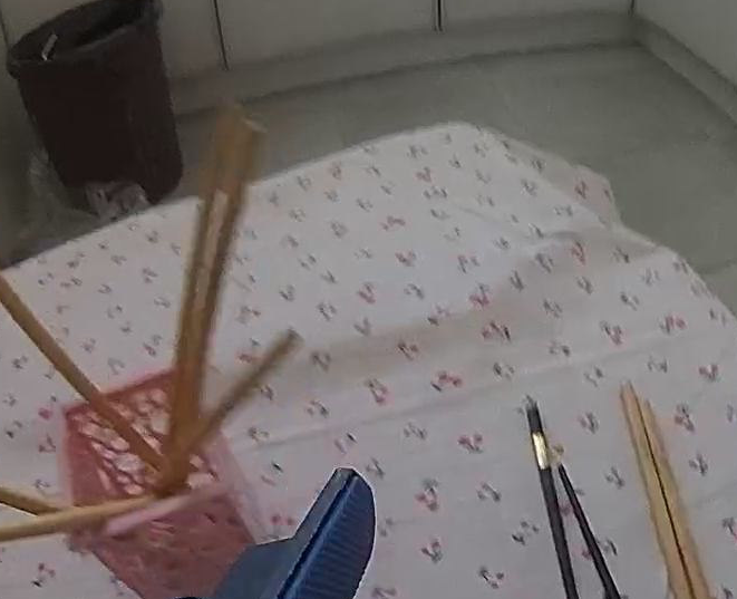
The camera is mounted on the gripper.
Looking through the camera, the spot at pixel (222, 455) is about 0.274 m away.
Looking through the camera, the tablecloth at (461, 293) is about 0.445 m away.
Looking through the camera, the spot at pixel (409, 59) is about 1.273 m away.
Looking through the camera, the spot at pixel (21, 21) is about 1.050 m away.
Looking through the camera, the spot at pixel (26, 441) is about 0.420 m away.
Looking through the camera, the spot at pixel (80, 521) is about 0.241 m away.
